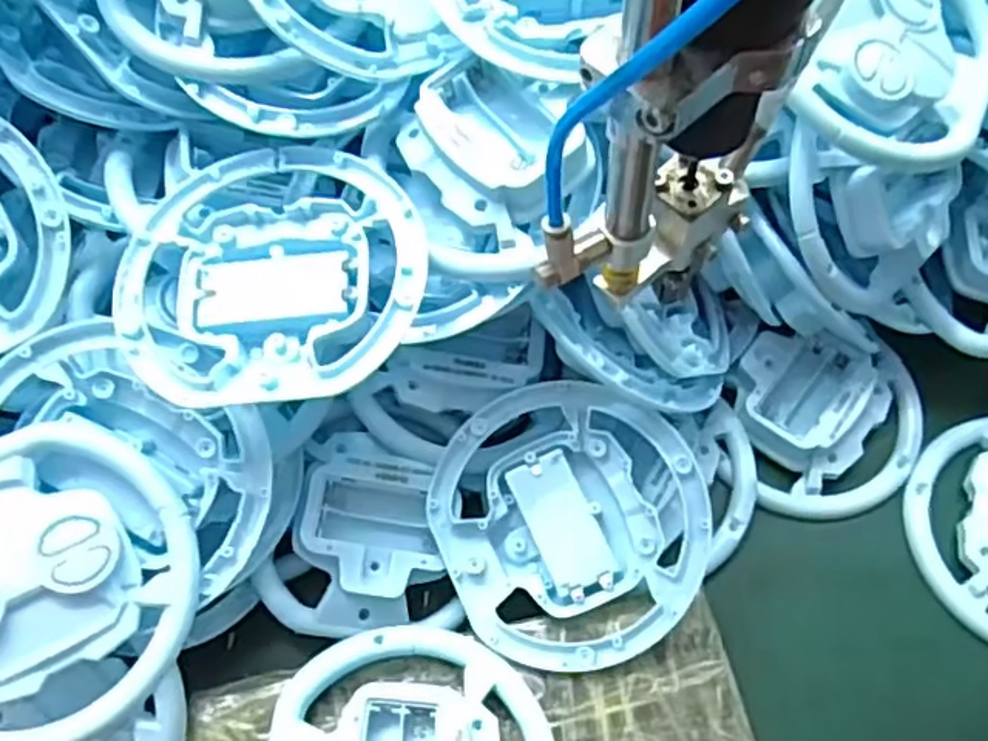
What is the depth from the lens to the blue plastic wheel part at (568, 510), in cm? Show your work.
Edge pixels: (568, 381), (568, 673)
True size parallel to the image plane ≈ 11.1 cm
Size in the image = 673 − 381 = 292 px
Focal length ≈ 870 px
Distance from the camera = focal length × true size / size in the image = 870 × 11.1 / 292 = 33.1 cm
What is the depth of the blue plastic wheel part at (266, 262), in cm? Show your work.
Edge pixels: (115, 278), (427, 278)
True size parallel to the image plane ≈ 10.8 cm
Size in the image = 427 − 115 = 312 px
Distance from the camera = focal length × true size / size in the image = 870 × 10.8 / 312 = 30.1 cm
